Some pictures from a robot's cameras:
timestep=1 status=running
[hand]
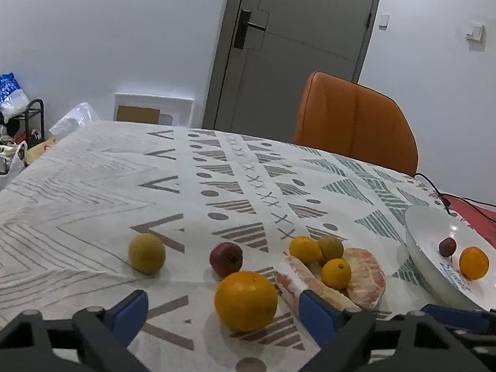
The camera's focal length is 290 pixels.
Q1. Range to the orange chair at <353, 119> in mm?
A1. approximately 775 millimetres

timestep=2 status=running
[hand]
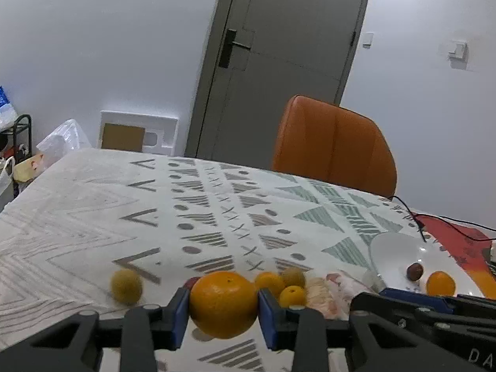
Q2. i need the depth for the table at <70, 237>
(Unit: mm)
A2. approximately 262 millimetres

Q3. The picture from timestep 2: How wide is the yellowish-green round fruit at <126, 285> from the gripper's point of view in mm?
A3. approximately 28 millimetres

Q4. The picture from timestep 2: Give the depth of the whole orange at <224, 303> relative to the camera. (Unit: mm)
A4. approximately 132 millimetres

